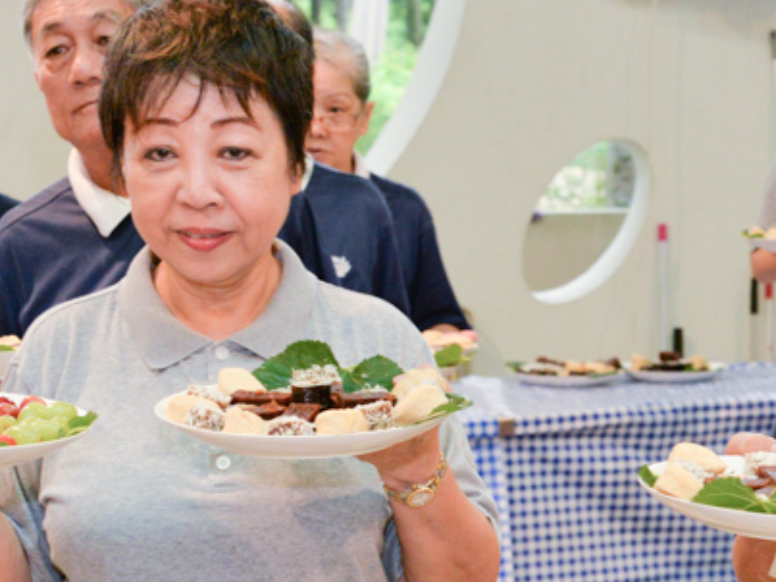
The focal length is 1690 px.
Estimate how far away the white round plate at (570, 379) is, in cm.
432.4
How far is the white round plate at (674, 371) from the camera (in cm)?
431.6
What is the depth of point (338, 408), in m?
1.459
